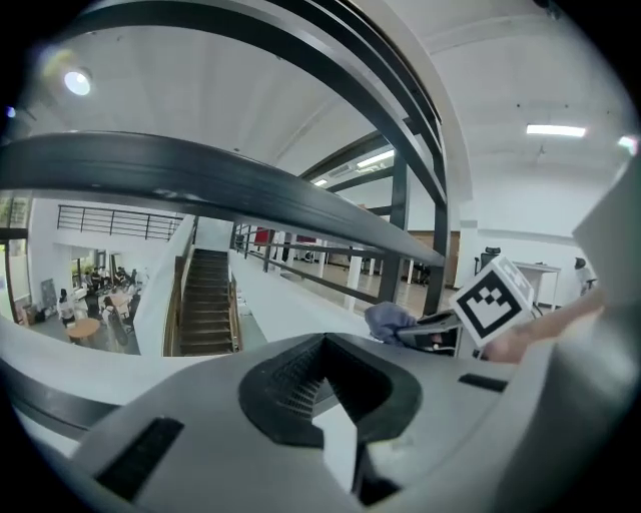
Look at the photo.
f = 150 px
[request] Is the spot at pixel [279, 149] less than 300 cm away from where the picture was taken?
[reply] Nope
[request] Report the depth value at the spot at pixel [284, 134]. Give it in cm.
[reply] Roughly 362.0 cm.
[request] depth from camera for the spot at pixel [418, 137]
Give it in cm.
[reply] It's roughly 271.5 cm from the lens.
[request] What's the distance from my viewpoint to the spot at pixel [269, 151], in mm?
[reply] 4464 mm, roughly.
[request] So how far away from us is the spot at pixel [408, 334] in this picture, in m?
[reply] 0.222 m from the camera.
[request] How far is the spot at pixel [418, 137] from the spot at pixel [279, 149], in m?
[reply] My estimate is 4.143 m.
